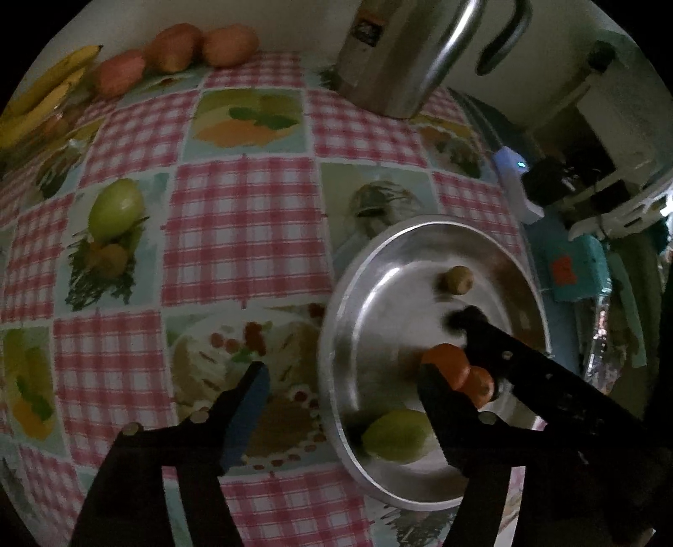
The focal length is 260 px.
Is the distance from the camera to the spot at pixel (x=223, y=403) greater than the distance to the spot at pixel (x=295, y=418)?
no
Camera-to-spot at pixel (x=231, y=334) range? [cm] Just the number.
15.7
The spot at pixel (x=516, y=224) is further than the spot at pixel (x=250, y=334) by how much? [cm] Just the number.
10.9
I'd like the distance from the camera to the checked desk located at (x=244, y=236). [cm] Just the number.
17.3
